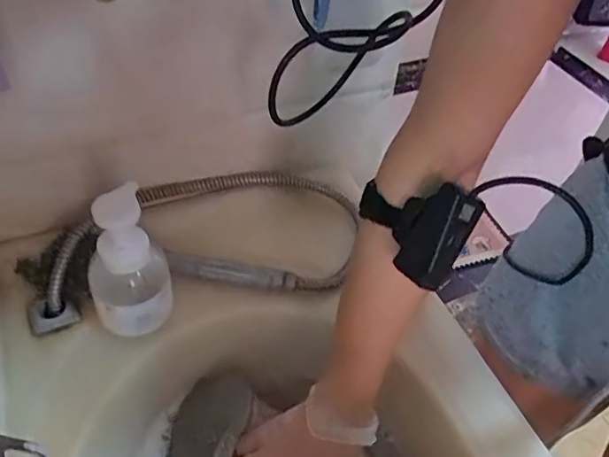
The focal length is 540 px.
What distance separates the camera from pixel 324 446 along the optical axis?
0.474 metres

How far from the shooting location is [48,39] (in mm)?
425

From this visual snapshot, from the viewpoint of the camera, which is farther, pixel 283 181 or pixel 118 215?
pixel 283 181

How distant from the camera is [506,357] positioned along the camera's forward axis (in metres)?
0.581

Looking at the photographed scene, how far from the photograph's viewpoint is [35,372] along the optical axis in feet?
1.537

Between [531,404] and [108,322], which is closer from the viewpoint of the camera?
[108,322]

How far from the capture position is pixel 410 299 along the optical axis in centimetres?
42.5

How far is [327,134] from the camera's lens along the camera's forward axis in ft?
2.171

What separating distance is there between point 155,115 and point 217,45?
3.51 inches

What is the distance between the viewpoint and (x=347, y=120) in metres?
0.666

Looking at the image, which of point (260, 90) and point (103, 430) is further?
point (260, 90)

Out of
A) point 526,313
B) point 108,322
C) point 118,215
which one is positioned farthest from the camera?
point 526,313

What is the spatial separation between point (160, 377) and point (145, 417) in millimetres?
40

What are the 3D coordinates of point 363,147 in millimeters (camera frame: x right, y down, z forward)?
(77, -105, 699)

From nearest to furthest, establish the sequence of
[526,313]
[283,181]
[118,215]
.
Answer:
1. [118,215]
2. [526,313]
3. [283,181]

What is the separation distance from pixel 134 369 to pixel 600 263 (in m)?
0.417

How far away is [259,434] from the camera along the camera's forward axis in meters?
0.498

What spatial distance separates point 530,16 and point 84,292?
0.451 m

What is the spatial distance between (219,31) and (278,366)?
0.347m

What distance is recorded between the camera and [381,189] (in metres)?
0.400

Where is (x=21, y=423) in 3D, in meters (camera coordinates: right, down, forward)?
(-0.240, 0.166, 0.456)

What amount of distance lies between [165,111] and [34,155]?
0.124 m

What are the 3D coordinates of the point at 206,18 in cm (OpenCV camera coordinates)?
(-8.1, -17.3, 44.3)
